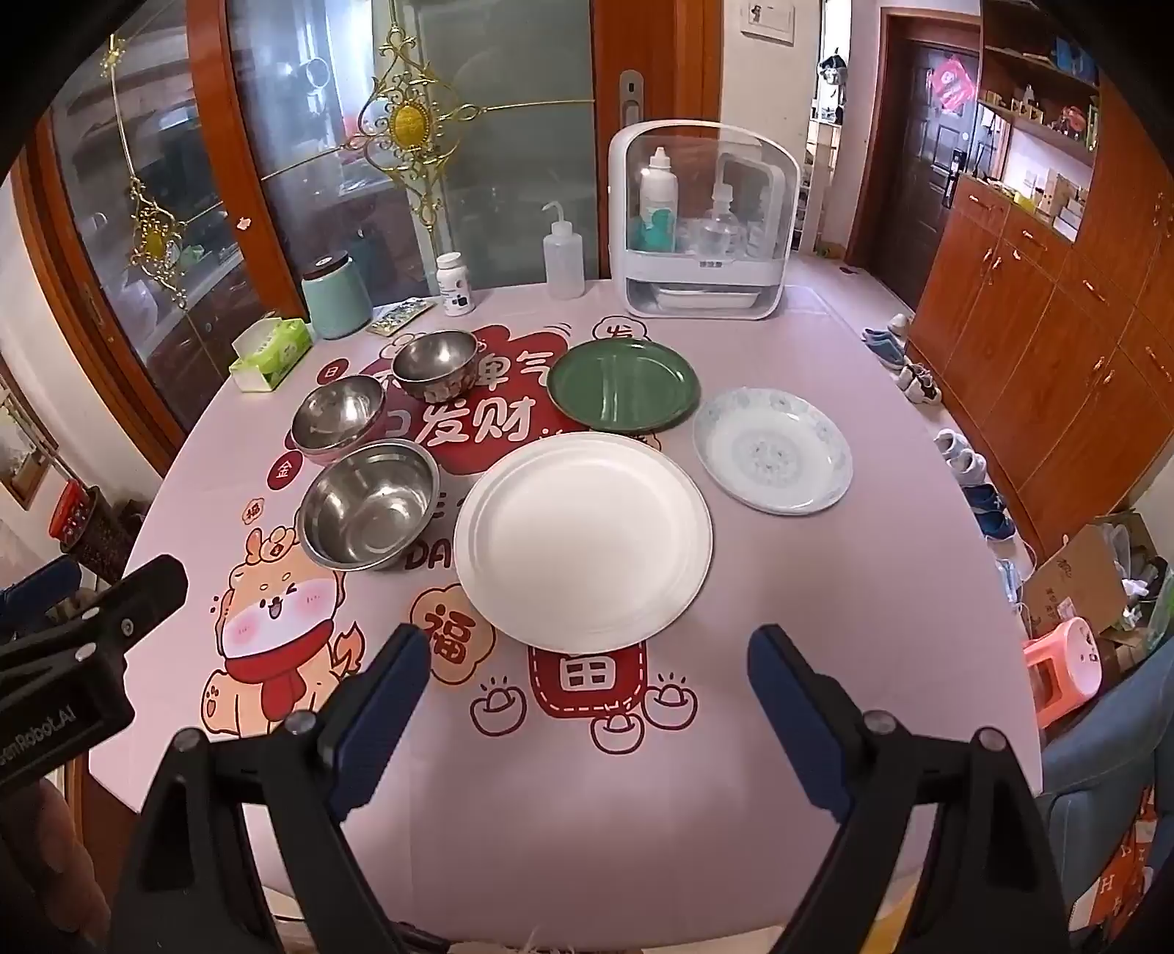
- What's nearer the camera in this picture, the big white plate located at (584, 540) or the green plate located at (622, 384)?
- It's the big white plate.
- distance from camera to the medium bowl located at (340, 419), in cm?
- 46.4 cm.
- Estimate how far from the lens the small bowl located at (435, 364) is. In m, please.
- 0.527 m or so.
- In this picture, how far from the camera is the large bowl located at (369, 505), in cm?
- That's 43.1 cm.
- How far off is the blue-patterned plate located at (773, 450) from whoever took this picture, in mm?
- 456 mm.
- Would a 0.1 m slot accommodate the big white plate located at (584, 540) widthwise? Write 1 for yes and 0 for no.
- 0
